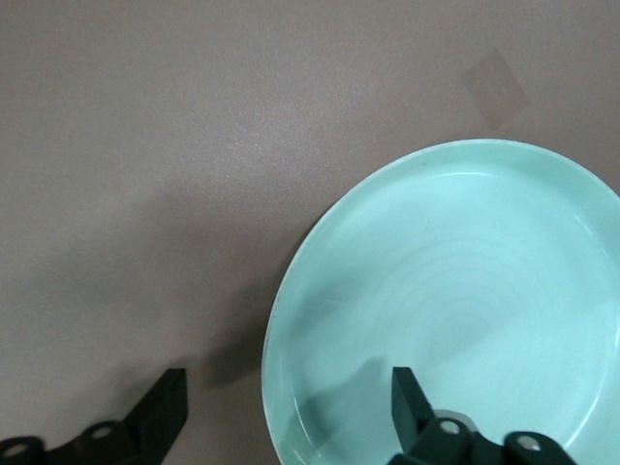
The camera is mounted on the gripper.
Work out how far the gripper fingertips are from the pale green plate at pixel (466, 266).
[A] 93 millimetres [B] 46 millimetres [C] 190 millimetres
[A] 93 millimetres
